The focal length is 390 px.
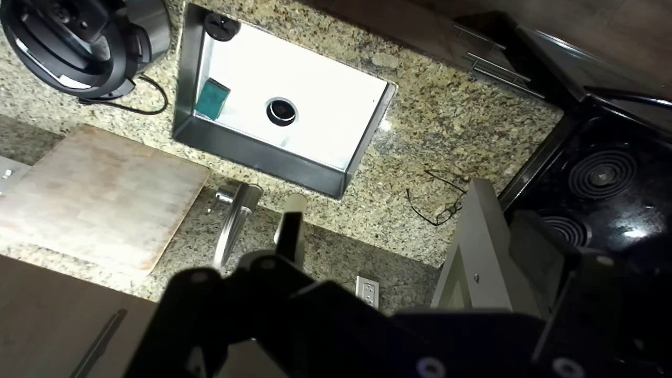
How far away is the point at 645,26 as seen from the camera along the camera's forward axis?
1492mm

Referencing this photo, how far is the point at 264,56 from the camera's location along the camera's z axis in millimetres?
1091

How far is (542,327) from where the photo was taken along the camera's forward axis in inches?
3.63

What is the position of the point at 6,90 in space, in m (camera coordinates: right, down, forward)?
(-0.907, -0.272, 1.053)

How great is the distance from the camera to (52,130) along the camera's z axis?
3.667ft

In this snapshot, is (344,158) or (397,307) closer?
(397,307)

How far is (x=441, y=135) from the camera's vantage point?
988 mm

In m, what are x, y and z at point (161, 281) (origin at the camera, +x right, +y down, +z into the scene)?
(-0.411, 0.214, 0.898)

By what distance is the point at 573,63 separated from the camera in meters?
1.172

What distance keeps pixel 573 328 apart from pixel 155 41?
0.922m

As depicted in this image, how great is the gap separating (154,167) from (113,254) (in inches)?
11.41

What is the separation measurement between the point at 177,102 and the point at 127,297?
65.1 cm

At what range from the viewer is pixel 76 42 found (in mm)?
683

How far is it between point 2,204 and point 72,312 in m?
0.556

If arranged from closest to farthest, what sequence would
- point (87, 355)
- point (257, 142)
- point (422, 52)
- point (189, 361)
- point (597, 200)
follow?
point (189, 361)
point (87, 355)
point (422, 52)
point (597, 200)
point (257, 142)

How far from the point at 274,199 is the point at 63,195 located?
53.2cm

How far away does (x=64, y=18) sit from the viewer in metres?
0.647

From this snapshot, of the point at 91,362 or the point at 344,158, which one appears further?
the point at 344,158

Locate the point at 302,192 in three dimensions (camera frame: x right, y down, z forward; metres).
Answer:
(-0.108, 0.008, 1.157)

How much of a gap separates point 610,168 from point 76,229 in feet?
4.174

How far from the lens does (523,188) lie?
1011 mm

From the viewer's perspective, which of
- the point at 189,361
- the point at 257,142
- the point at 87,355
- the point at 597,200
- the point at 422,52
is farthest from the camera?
the point at 257,142

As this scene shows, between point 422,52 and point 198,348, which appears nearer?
point 198,348
